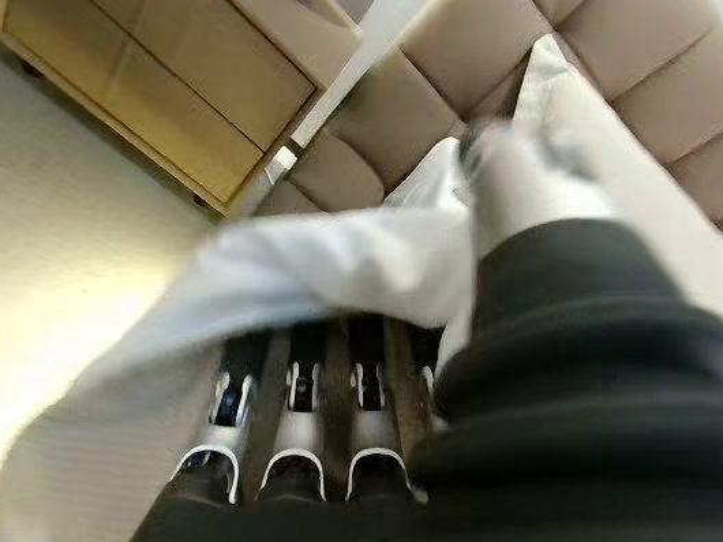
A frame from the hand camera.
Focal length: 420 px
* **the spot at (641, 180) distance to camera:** 28.1 in
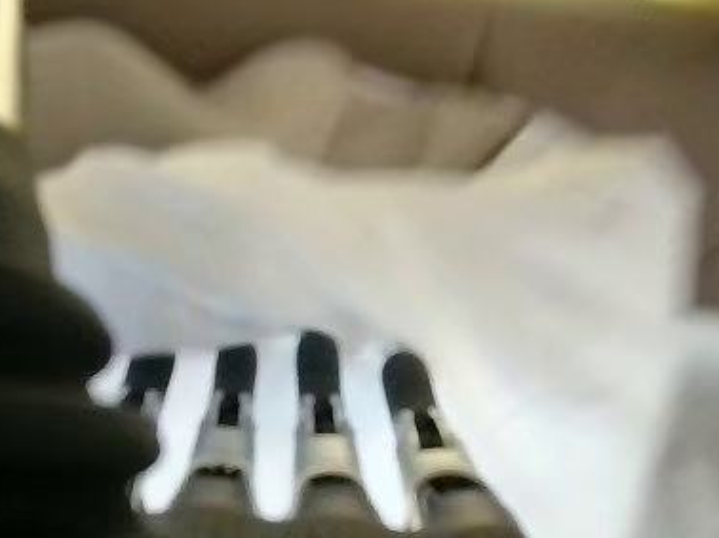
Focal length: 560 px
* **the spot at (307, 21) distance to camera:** 10.0 in
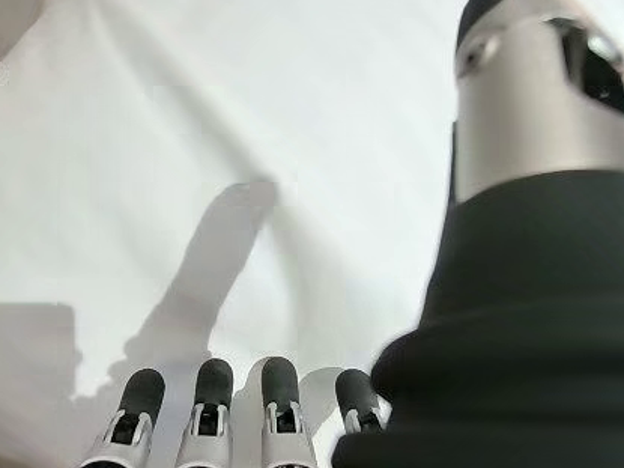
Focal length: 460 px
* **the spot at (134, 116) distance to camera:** 6.6 in
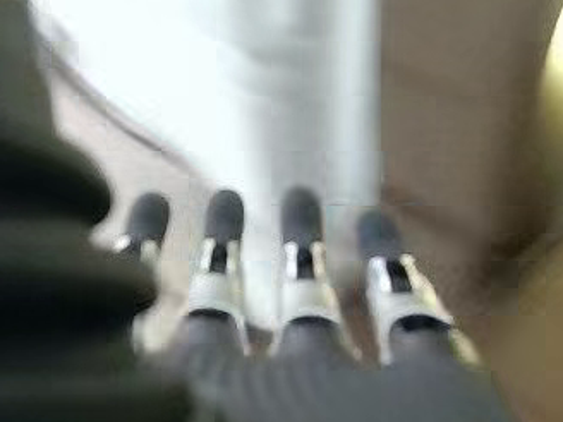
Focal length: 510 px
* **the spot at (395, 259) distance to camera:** 6.3 in
